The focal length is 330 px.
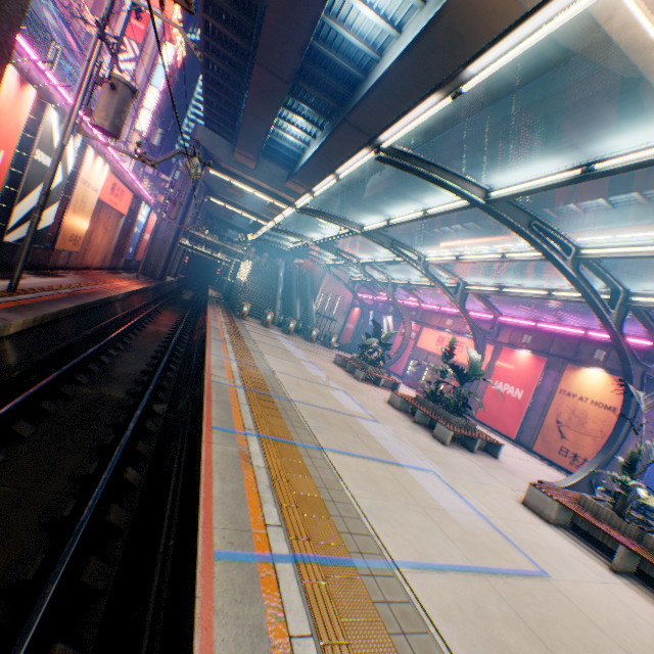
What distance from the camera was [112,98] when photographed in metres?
9.70

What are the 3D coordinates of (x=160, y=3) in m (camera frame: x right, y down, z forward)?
(-2.68, -5.22, 5.28)

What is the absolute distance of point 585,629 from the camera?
4.43m

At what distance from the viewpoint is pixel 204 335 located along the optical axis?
55.7 feet

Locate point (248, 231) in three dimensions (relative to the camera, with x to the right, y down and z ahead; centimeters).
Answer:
(-1630, -1992, 6819)

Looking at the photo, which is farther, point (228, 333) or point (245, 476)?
point (228, 333)

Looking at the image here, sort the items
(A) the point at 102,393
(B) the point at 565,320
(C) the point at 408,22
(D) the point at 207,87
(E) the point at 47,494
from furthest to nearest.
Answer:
(D) the point at 207,87 → (B) the point at 565,320 → (C) the point at 408,22 → (A) the point at 102,393 → (E) the point at 47,494

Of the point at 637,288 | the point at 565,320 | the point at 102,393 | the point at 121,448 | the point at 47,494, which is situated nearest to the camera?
the point at 47,494

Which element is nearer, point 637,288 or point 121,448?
point 121,448

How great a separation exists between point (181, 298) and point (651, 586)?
122ft

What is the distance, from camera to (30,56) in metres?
9.79

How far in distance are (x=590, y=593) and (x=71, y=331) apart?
1489 centimetres

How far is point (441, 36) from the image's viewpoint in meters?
12.1

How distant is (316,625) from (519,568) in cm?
410

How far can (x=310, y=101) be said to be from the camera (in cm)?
2138

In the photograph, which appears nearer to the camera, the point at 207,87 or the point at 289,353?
the point at 289,353

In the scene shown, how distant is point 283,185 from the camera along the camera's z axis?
3450 cm

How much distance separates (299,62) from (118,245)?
17.4 metres

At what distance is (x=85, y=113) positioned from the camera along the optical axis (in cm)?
979

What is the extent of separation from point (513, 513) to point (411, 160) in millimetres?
8366

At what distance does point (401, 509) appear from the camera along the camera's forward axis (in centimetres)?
578

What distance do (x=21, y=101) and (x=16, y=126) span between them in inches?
25.0

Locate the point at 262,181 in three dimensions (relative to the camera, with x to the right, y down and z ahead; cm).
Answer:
(-670, -1503, 3375)
